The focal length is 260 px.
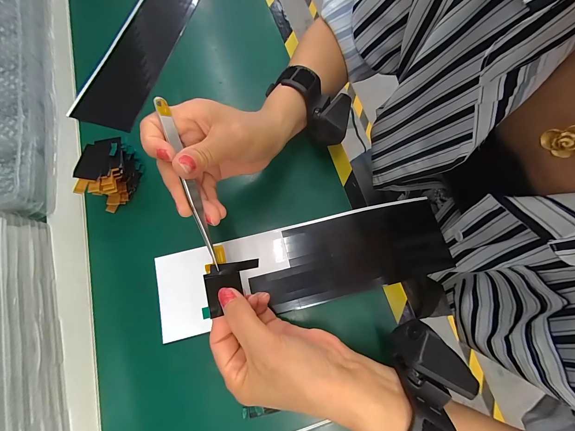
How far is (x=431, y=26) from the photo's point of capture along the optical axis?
221 millimetres

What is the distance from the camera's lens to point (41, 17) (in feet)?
1.196

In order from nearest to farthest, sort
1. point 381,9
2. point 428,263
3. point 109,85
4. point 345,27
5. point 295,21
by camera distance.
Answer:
point 381,9
point 345,27
point 428,263
point 109,85
point 295,21

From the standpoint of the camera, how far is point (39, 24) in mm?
359

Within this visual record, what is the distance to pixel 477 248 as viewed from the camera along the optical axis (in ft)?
0.838

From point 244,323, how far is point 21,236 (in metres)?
0.253

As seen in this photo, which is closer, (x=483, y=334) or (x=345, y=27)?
(x=483, y=334)

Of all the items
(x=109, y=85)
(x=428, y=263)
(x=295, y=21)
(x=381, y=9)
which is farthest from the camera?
(x=295, y=21)

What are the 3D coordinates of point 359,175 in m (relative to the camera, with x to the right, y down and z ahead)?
(0.134, -0.074, 0.486)

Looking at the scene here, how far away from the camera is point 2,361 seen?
0.203m

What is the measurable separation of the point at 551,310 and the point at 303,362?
207mm

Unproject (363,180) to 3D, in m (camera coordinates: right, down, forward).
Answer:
(0.139, -0.063, 0.479)

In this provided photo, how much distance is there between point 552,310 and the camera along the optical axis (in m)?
0.209

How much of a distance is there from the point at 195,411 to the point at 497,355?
0.290 meters

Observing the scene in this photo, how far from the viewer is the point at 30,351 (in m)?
0.225

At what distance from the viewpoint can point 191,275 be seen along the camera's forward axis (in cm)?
27.1

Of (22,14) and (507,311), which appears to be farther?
(22,14)

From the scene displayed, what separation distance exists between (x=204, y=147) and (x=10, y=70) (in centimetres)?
34.8

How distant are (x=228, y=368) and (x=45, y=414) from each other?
0.560ft

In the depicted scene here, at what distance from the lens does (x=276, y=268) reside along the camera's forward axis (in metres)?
0.271

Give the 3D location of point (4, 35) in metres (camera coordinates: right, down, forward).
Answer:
(-0.378, -0.240, 0.349)

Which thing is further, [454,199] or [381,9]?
[454,199]
